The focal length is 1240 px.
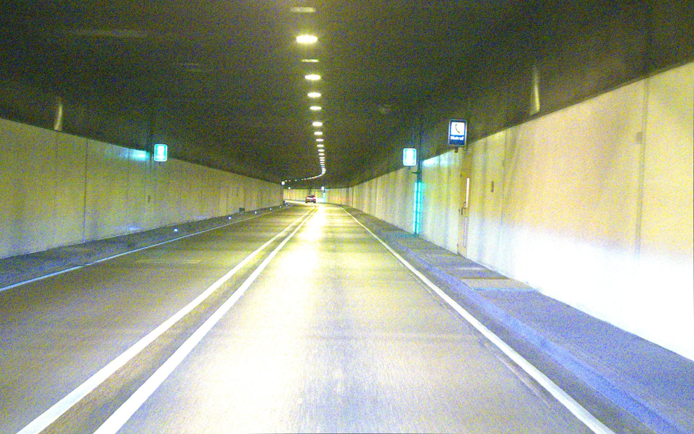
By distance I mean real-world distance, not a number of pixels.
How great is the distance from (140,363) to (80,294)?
24.8 feet

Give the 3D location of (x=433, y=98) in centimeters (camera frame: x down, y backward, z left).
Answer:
(-395, -4317, -310)

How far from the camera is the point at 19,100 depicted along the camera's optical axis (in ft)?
80.0

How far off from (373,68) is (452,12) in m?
10.4

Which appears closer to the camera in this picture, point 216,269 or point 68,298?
point 68,298

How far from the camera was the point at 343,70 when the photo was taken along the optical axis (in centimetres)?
3209

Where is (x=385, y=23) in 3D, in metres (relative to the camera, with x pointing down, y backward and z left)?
(-3.71, -24.43, -0.80)

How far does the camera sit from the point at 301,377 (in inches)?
409

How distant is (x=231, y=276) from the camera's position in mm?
22690

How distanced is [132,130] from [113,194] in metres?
3.28

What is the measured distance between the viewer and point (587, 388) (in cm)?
1003

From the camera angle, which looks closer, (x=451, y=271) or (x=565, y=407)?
(x=565, y=407)

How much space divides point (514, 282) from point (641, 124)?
6881 millimetres

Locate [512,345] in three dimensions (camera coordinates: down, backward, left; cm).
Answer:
(135, -1266, -172)

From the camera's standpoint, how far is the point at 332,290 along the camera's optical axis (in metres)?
19.5

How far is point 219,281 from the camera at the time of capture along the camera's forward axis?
21.7 meters

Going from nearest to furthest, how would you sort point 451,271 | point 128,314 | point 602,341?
point 602,341 → point 128,314 → point 451,271

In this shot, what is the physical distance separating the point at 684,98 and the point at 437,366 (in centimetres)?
340

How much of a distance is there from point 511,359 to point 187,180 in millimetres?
40689

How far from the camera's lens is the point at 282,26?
24838 mm

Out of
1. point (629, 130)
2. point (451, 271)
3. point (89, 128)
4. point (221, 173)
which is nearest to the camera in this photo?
point (629, 130)

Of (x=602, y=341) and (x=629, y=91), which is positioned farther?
(x=629, y=91)

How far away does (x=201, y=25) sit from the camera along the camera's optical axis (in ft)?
82.0
